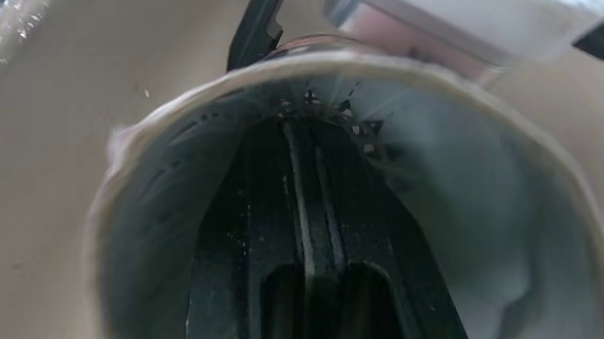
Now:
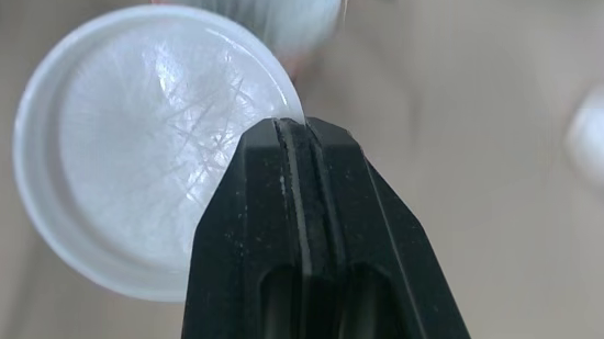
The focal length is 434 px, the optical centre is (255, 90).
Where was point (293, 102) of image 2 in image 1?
moved
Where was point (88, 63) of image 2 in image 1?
moved
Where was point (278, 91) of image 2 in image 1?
moved
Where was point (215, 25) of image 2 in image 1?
moved
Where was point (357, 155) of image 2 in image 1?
on the gripper
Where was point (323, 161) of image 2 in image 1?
on the gripper
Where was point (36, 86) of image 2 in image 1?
moved
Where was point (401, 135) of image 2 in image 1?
out of view
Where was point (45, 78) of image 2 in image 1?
moved
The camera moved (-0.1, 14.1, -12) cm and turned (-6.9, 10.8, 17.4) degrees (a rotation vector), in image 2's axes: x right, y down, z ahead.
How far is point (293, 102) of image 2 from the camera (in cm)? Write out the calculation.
Match in image 1: it moved, so can't triangulate
Depth by eye ≈ 10.4 cm
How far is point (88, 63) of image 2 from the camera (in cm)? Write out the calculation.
Match in image 1: it moved, so can't triangulate
Depth by eye ≈ 10.7 cm
